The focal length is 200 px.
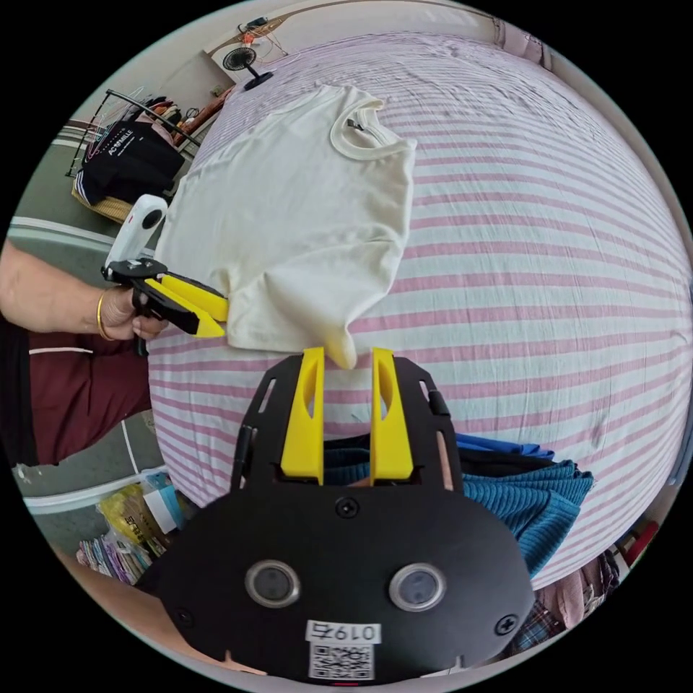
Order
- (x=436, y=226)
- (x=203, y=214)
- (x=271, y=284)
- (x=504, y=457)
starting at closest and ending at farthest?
(x=504, y=457)
(x=436, y=226)
(x=271, y=284)
(x=203, y=214)

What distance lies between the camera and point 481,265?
0.574ft

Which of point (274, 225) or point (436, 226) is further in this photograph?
point (274, 225)

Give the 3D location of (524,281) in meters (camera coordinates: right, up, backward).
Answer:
(0.187, 0.074, -0.159)

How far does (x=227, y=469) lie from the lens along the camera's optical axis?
262 millimetres

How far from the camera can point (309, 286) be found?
218 mm

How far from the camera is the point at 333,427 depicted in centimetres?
21.7

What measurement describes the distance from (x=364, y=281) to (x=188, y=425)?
40.7 cm

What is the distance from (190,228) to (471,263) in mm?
558

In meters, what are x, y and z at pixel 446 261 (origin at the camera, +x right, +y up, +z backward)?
(0.103, 0.095, -0.187)

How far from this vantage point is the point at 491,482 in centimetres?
11.1

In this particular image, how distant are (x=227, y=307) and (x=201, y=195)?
1.321ft

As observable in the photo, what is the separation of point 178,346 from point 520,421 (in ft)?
1.815

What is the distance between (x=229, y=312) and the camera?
242mm

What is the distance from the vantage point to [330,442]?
0.202 meters

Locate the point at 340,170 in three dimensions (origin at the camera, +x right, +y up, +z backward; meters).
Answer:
(-0.013, 0.259, -0.221)

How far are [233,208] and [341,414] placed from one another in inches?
15.80

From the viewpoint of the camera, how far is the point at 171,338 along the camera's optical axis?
0.331 metres

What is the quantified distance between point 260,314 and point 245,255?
0.108 m

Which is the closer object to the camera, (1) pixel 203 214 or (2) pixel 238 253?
(2) pixel 238 253

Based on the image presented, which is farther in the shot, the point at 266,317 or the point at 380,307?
the point at 266,317

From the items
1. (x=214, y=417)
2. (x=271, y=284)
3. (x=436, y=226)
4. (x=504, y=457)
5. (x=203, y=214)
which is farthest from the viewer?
(x=203, y=214)

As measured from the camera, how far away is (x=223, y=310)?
24.5 cm
